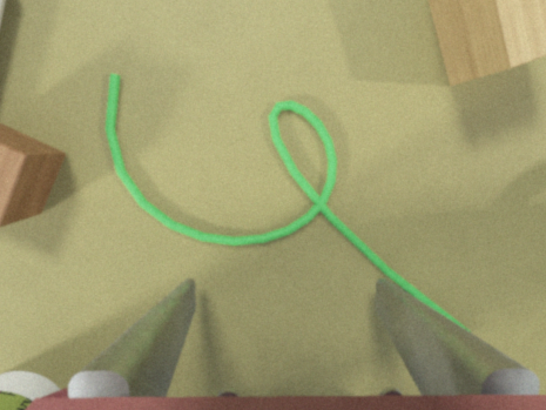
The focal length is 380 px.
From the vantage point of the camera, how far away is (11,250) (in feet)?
0.567

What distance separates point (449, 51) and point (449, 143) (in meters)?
0.041

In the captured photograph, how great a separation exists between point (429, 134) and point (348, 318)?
0.319 feet

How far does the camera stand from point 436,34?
168 mm

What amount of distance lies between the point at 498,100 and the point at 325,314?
13.0 centimetres

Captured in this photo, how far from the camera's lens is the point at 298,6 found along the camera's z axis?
16.3cm

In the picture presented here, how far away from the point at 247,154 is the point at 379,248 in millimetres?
78

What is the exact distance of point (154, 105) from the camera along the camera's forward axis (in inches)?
6.55

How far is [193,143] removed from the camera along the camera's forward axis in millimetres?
170

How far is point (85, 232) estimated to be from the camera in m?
0.173

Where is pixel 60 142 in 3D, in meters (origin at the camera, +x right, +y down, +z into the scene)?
(-0.094, -0.028, 0.167)

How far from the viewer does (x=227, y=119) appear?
0.169 meters

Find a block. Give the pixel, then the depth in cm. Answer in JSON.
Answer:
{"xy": [9, 173], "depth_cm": 13.8}

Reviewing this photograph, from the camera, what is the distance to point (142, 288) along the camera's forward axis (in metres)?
0.179

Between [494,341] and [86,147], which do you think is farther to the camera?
[494,341]

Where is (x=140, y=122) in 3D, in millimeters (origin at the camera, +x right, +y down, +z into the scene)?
(-59, -37, 167)

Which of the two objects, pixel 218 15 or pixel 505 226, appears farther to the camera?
pixel 505 226
